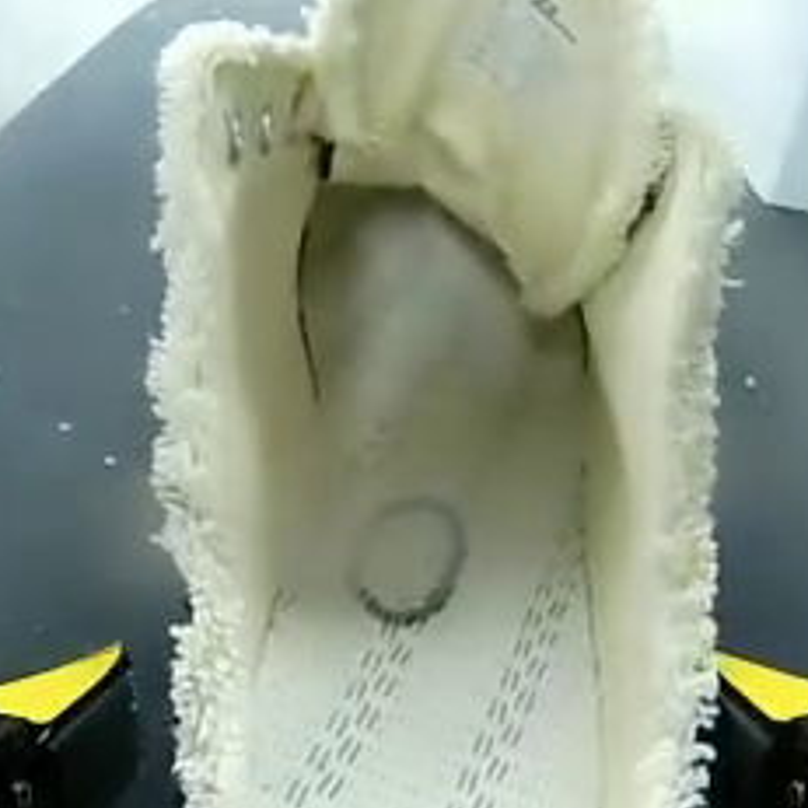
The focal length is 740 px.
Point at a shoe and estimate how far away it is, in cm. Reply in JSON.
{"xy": [431, 452], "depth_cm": 17.0}
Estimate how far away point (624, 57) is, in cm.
11.5
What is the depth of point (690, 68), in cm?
40.4
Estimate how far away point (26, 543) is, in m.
0.150
